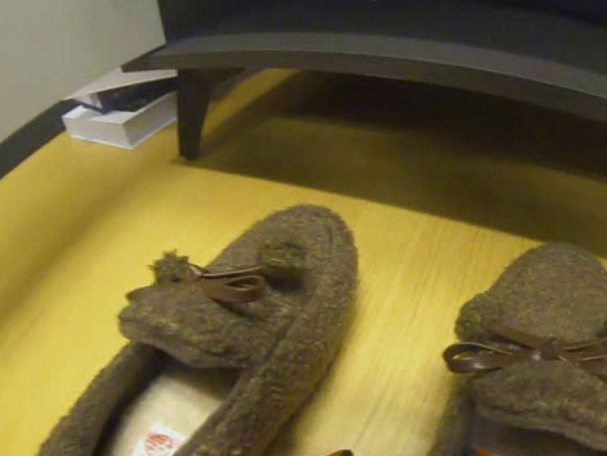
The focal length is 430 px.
Which would the camera see as farther away: the surface at (556, 397) or the surface at (156, 309)? Return JSON.
=> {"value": "surface at (156, 309)"}
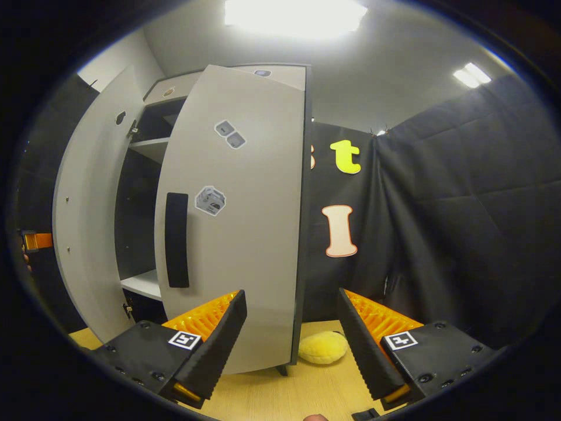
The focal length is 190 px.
Which would the camera see as farther away: the surface at (374, 107) or the surface at (227, 168)? Return JSON.
=> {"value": "surface at (374, 107)"}
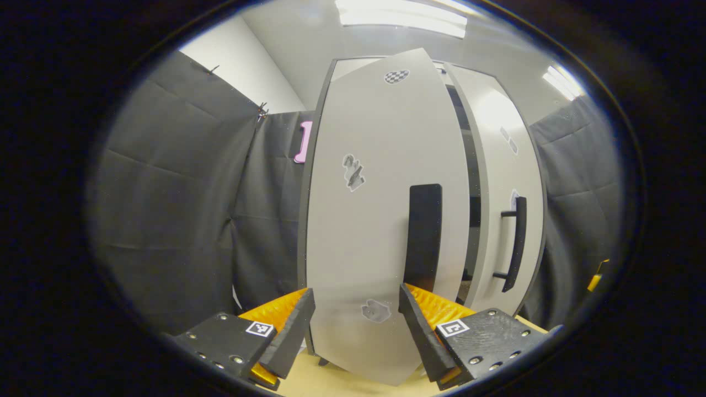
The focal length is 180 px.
Which would the camera see as farther away: the surface at (241, 138) or the surface at (356, 149)? Return JSON.
=> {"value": "surface at (241, 138)"}
